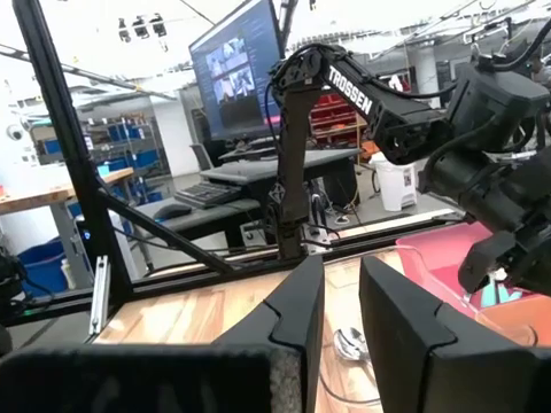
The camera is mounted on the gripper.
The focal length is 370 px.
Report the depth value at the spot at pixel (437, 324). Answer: 0.2 feet
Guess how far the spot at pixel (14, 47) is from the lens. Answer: 13.7 feet
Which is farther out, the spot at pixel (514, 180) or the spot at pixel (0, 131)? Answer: the spot at pixel (0, 131)
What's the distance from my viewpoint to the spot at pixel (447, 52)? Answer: 17.5 feet
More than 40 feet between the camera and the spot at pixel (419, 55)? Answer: no
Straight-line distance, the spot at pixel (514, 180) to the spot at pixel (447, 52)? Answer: 19.6 feet
